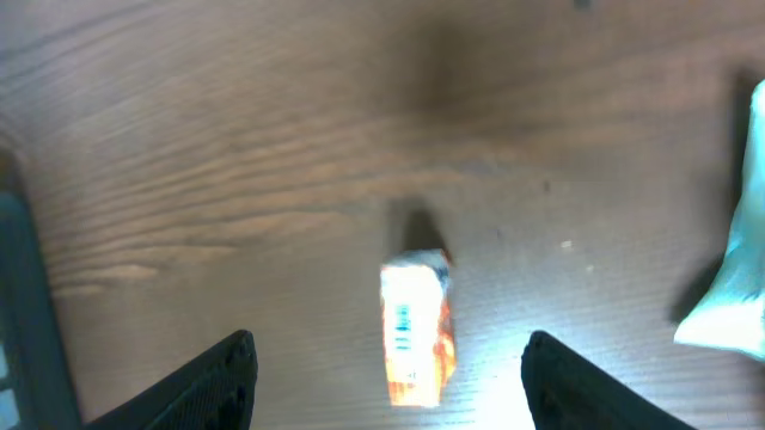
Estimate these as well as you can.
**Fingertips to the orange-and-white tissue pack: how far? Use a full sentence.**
The orange-and-white tissue pack lies roughly 4.0 in from the fingertips.

